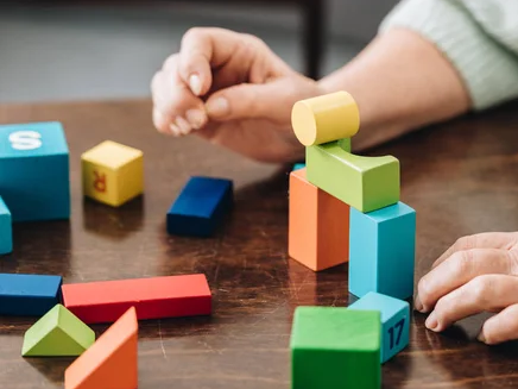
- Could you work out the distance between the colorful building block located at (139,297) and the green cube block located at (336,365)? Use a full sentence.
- The distance separating the colorful building block located at (139,297) and the green cube block located at (336,365) is roughly 15.2 centimeters.
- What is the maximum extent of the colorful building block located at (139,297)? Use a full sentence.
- The physical length of the colorful building block located at (139,297) comes to roughly 8.2 centimeters.
